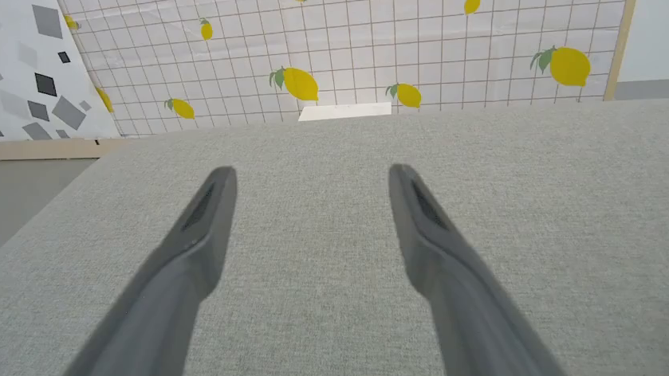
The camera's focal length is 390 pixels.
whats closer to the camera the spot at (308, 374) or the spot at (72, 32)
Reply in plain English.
The spot at (308, 374) is the nearer one.
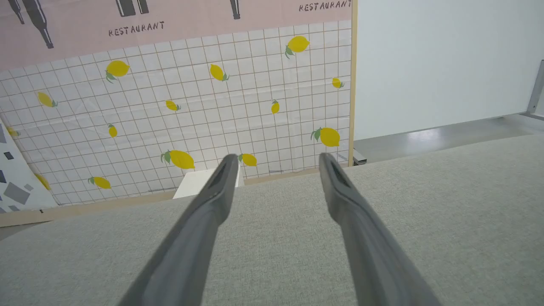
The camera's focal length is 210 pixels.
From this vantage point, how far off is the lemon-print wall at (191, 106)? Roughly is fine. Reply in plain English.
About 76 centimeters from the camera.
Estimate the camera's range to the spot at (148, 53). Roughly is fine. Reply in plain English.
Roughly 67 centimeters.
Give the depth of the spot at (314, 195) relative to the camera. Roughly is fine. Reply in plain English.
29 centimeters from the camera.
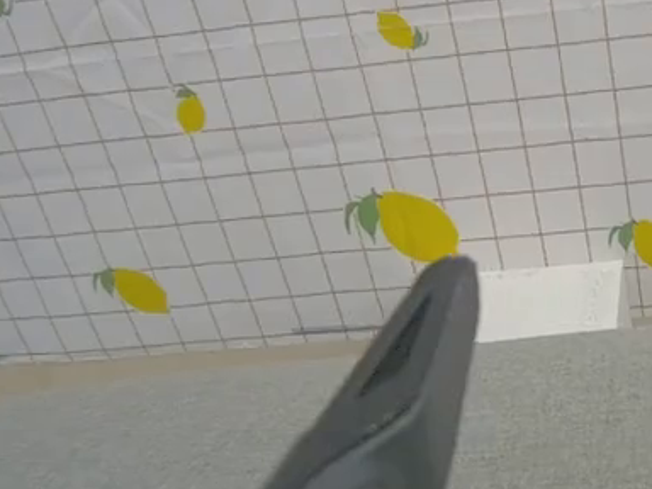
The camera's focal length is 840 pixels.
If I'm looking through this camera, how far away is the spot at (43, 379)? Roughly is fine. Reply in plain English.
Close to 121 centimeters.
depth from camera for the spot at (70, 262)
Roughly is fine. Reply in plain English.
111 centimeters from the camera.
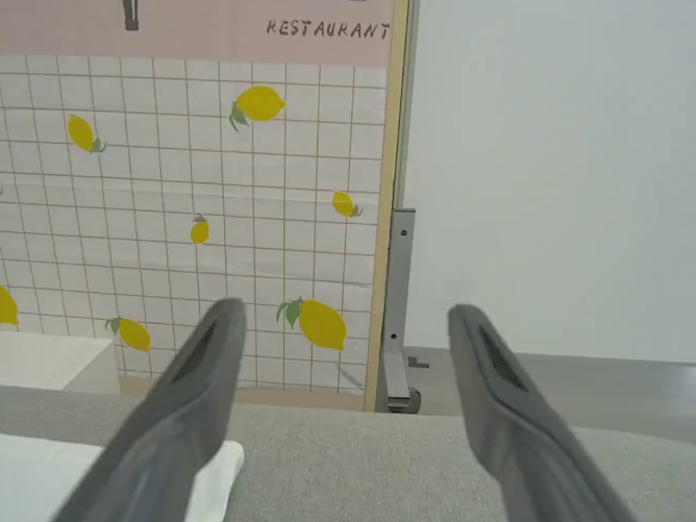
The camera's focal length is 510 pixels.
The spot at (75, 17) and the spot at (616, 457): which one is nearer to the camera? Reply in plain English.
It looks like the spot at (616, 457) is nearer.
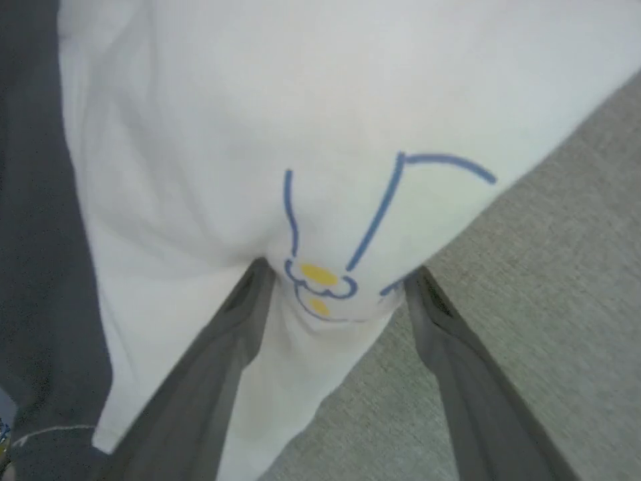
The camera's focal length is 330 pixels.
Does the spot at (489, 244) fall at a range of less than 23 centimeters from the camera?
Yes
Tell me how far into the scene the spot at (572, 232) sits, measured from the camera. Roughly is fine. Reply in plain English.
9 centimeters.
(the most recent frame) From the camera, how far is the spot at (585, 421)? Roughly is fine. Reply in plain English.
The depth is 10 centimeters.
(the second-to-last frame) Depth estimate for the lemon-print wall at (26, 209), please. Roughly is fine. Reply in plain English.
Around 85 centimeters.
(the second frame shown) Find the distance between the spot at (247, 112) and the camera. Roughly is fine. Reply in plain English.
Close to 79 centimeters.
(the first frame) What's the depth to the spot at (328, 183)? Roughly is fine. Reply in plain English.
34 centimeters from the camera.
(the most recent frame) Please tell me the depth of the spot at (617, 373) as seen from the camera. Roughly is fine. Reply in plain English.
The depth is 9 centimeters.
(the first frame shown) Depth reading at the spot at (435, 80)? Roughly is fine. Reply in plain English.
That's 93 centimeters.
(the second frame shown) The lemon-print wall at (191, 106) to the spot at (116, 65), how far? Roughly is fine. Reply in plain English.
It's about 27 centimeters.
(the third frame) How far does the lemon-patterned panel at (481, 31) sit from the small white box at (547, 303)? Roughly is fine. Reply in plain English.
roughly 28 centimeters
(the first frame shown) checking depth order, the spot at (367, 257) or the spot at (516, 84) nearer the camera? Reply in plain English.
Looks like the spot at (367, 257).
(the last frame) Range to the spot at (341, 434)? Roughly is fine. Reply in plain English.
11 centimeters from the camera.
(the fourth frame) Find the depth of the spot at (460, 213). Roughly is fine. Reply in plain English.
102 centimeters from the camera.
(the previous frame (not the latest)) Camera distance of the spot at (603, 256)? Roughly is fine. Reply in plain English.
That's 104 centimeters.
